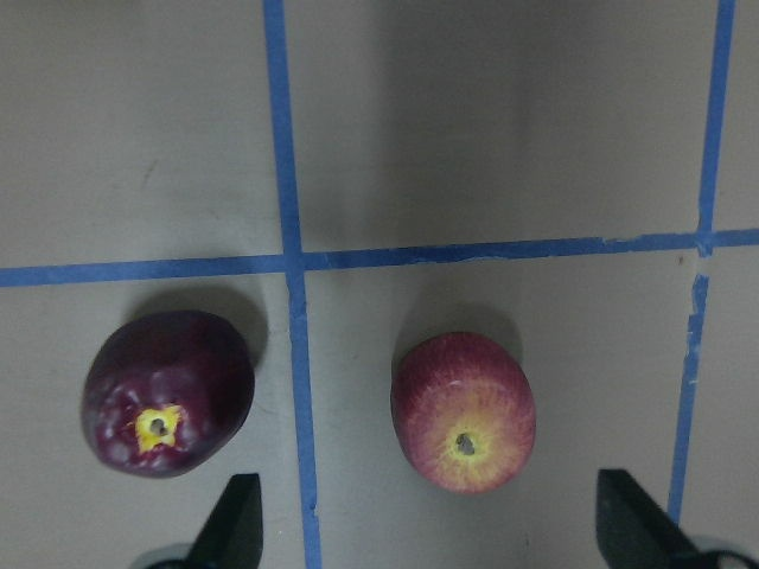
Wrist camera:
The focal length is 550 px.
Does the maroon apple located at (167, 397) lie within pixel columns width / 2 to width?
No

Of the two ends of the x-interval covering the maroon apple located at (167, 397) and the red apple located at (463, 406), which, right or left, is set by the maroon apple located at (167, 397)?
Left

